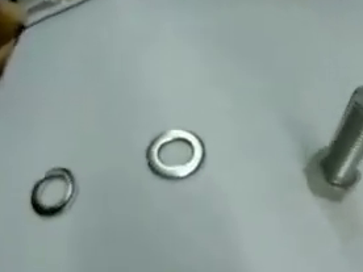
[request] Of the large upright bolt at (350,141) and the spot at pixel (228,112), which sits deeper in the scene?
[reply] spot at pixel (228,112)
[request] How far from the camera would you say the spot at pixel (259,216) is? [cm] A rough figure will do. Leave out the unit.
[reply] 13
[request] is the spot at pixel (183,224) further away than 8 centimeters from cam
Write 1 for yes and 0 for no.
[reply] 1
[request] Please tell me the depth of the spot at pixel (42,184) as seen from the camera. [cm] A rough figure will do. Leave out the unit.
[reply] 16
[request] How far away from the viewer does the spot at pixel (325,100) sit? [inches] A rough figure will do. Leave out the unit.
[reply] 7
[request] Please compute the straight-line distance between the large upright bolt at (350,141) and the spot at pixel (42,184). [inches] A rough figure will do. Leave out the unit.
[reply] 7
